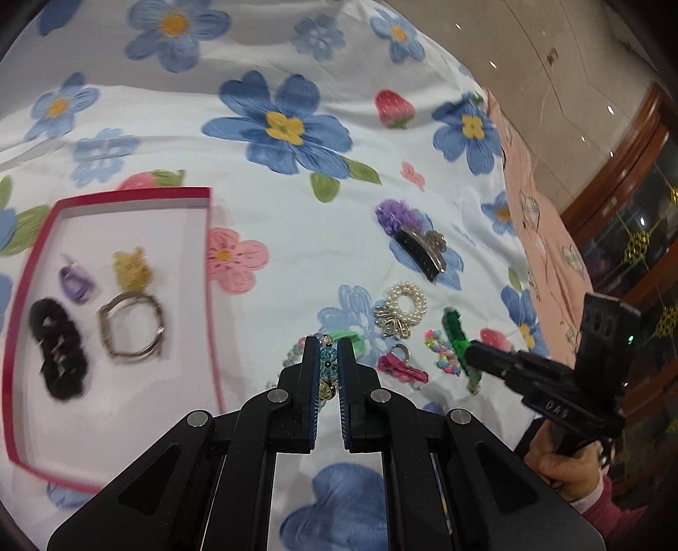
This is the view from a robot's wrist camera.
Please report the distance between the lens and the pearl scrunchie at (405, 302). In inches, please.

12.3 in.

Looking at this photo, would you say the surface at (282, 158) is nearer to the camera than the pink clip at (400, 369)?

No.

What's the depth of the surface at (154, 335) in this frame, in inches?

7.0 in.

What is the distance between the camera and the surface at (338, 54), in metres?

0.383 m.

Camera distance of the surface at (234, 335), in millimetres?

208 mm.

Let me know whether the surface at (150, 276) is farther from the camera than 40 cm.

No.

